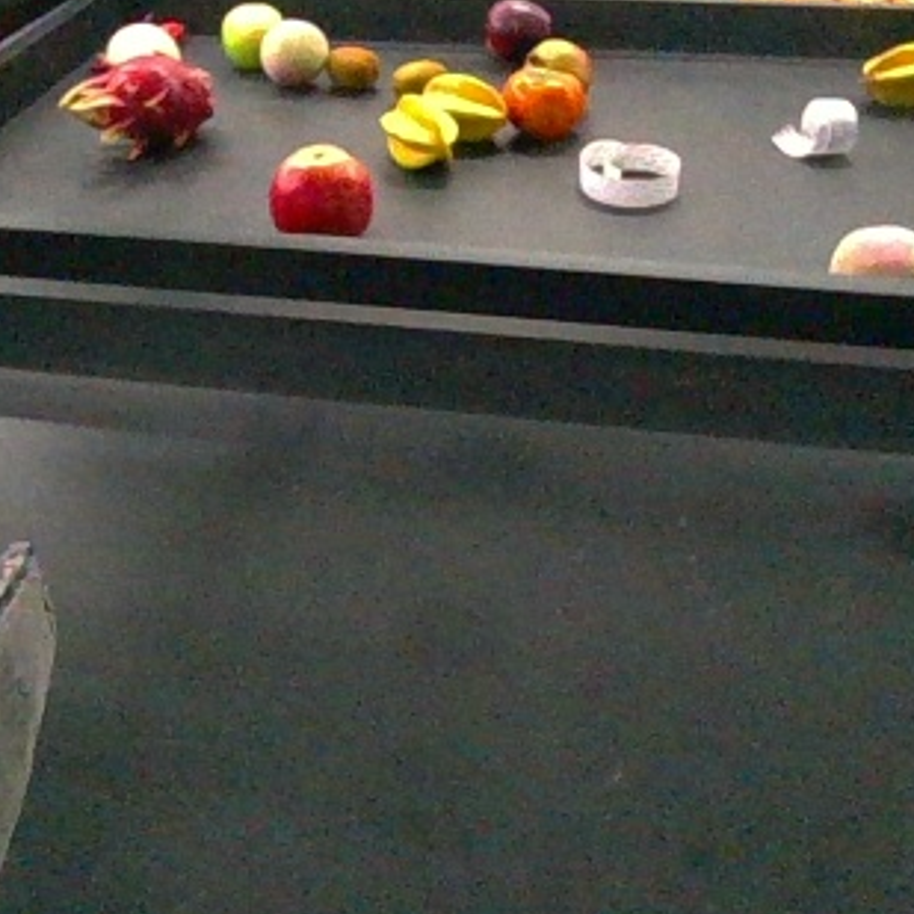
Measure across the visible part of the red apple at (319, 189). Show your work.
Real span ≈ 8.9 cm
Opposite edges: (270, 189), (371, 189)
Apparent span = 371 − 270 = 101 px
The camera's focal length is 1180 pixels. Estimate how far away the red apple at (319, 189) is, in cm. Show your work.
Depth = focal length × real span ÷ apparent span = 1180 × 8.9 ÷ 101 = 104.0 cm
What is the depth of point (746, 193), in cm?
113.5
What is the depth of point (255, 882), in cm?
53.9
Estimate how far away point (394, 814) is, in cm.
56.7
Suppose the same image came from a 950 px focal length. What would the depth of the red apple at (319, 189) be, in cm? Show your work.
Depth = focal length × real span ÷ apparent span = 950 × 8.9 ÷ 101 = 83.7 cm
